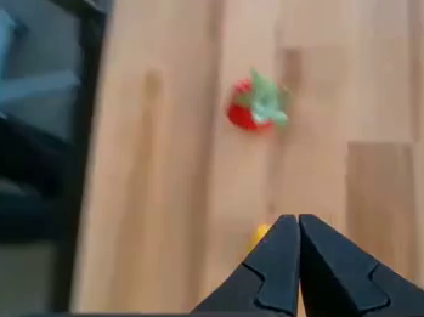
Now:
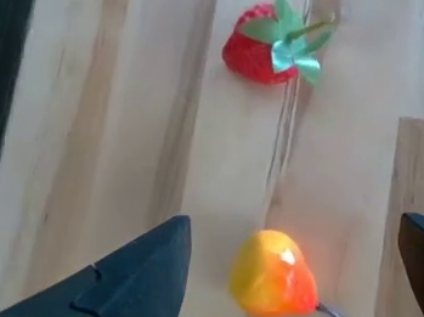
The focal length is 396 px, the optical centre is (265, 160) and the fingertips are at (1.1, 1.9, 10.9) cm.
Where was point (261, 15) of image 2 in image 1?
[244, 88]
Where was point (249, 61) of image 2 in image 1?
[241, 118]
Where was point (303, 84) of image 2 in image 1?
[278, 128]
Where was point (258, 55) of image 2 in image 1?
[245, 114]
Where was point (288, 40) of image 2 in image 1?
[264, 102]
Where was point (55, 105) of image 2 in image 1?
[120, 163]
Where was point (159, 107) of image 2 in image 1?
[188, 154]
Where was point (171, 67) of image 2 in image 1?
[193, 126]
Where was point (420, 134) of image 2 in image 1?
[362, 151]
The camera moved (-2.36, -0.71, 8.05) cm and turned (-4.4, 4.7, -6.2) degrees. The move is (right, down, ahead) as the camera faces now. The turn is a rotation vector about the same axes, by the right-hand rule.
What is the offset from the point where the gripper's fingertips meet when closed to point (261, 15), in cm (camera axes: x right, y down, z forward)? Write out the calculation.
Same point in image 1: (244, 88)
Lens distortion: small
Corrected for the turn = (244, 88) rotated by (4.4, -4.7, 6.2) degrees = (220, 52)
Disparity in x = 220 − 261 = -41 px
Pixels from centre = 220 − 265 = -45 px
Depth = (focal length × move right − pixels from centre × move ahead) ÷ disparity = (396 × (-2.36) − (-45) × 8.05) ÷ (-41) = (-934.56 − (-362.25)) ÷ (-41) = -572.31 ÷ (-41) = 14.0 cm
Right of the camera = (x − centre x) × depth ÷ focal length = (261 − 265) × 14.0 ÷ 396 = -0.1 cm
Down from the camera = (y − centre y) × depth ÷ focal length = (15 − 160) × 14.0 ÷ 396 = -5.1 cm
From the fingertips = (right, down, depth) − fingertips = (-0.1, -5.1, 14.0) − (1.1, 1.9, 10.9) = (-1.2, -7.0, 3.1) cm
Between the fingers? no
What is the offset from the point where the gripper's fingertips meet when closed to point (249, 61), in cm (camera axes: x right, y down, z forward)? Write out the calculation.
Same point in image 1: (241, 118)
Lens distortion: small
Corrected for the turn = (241, 118) rotated by (4.4, -4.7, 6.2) degrees = (214, 82)
Disparity in x = 214 − 249 = -35 px
Pixels from centre = 214 − 265 = -51 px
Depth = (focal length × move right − pixels from centre × move ahead) ÷ disparity = (396 × (-2.36) − (-51) × 8.05) ÷ (-35) = (-934.56 − (-410.55)) ÷ (-35) = -524.01 ÷ (-35) = 15.0 cm
Right of the camera = (x − centre x) × depth ÷ focal length = (249 − 265) × 15.0 ÷ 396 = -0.6 cm
Down from the camera = (y − centre y) × depth ÷ focal length = (61 − 160) × 15.0 ÷ 396 = -3.8 cm
From the fingertips = (right, down, depth) − fingertips = (-0.6, -3.8, 15.0) − (1.1, 1.9, 10.9) = (-1.7, -5.7, 4.1) cm
Between the fingers? no
